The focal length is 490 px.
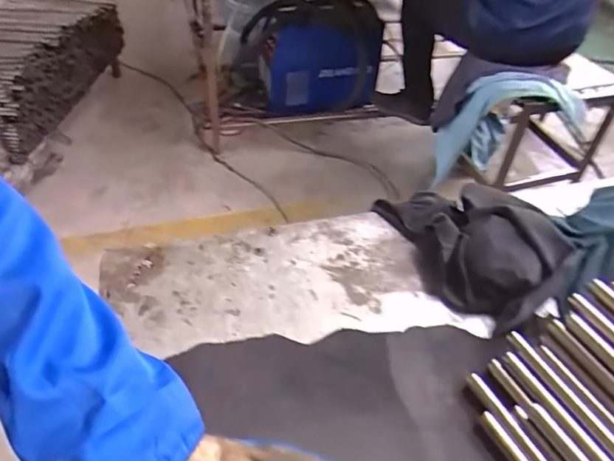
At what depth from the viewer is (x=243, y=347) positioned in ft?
1.448

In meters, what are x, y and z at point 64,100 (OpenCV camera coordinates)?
(-0.811, -0.436, 1.625)

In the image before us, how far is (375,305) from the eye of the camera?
494mm

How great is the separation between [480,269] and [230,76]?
1.896 metres

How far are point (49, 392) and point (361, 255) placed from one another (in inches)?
13.24

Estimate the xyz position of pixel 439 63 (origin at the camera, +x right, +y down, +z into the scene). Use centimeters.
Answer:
(62.4, -78.7, 228.7)

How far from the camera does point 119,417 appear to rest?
0.306m

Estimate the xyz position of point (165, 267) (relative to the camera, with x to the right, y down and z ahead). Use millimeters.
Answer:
(-148, 38, 509)

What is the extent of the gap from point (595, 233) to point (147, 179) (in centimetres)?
155.9

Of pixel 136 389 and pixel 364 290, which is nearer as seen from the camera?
pixel 136 389

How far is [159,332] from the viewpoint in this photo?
450 millimetres

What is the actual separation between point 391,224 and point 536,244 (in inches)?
6.24

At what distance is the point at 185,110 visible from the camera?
2.055 m

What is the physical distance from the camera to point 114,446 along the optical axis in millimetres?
297

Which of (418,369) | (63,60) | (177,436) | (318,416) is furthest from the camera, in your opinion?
(63,60)

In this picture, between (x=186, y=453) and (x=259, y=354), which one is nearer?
(x=186, y=453)

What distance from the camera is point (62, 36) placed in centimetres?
156.9

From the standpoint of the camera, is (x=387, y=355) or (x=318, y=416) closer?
(x=318, y=416)

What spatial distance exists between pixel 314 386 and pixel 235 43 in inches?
75.41

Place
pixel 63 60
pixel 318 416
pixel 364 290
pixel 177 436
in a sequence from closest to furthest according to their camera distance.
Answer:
pixel 177 436 → pixel 318 416 → pixel 364 290 → pixel 63 60

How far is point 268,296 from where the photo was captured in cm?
48.9

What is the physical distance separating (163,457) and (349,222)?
34.6cm

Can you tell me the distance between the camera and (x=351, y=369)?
0.434 meters
